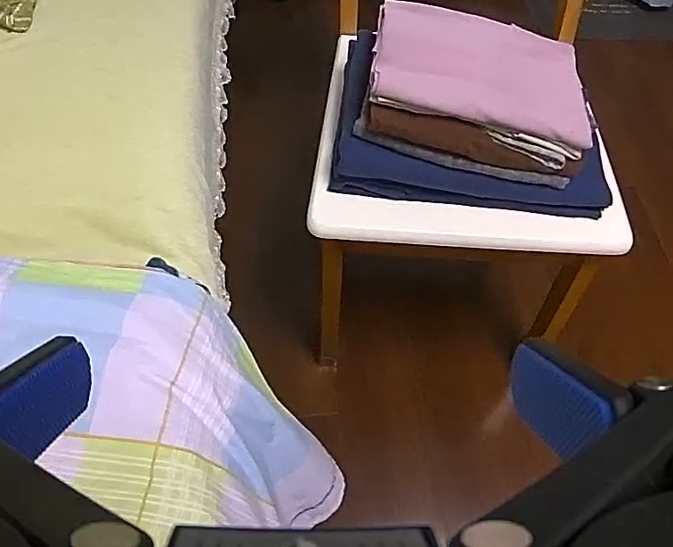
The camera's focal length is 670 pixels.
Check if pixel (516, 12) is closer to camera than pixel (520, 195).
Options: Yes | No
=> No
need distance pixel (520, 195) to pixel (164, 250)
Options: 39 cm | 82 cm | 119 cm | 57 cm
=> 39 cm
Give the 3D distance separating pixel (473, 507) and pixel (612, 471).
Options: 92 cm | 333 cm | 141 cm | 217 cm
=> 92 cm
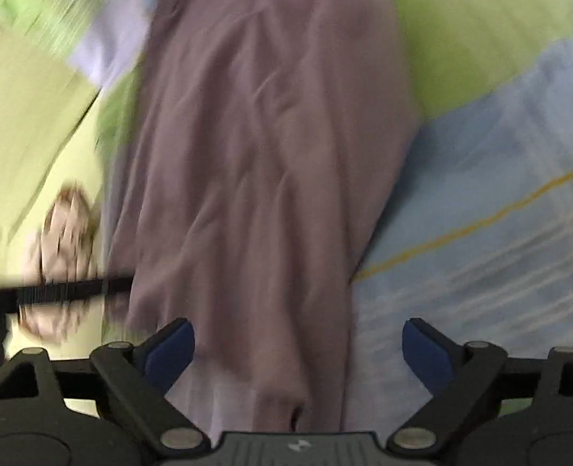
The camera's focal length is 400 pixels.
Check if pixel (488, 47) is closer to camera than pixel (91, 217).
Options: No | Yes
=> Yes
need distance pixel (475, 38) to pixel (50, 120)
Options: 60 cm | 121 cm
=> 60 cm
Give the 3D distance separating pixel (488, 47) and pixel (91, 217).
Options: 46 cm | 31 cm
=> 46 cm
